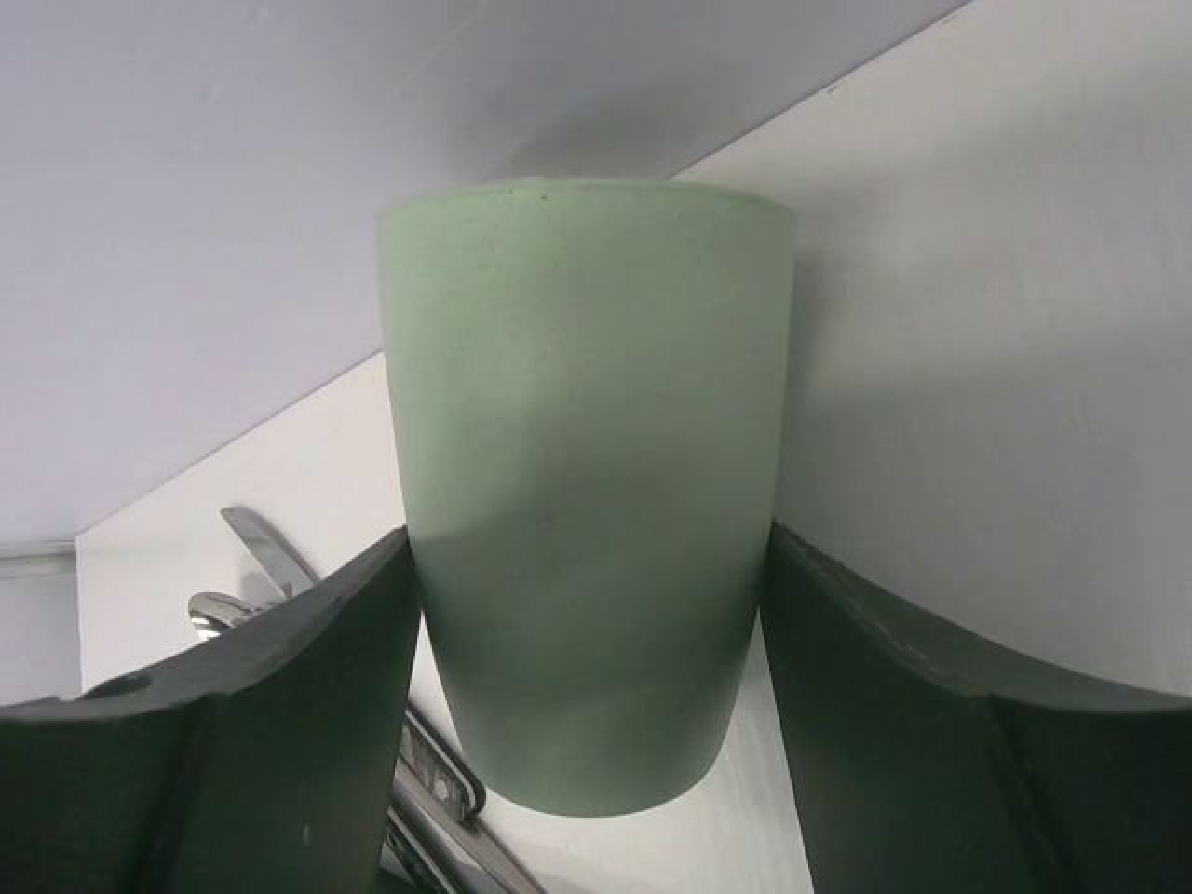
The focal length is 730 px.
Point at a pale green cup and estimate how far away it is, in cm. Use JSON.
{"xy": [585, 330], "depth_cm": 9.8}
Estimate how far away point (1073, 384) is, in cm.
11.6
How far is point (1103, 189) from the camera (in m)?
0.115
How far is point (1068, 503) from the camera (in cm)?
11.7
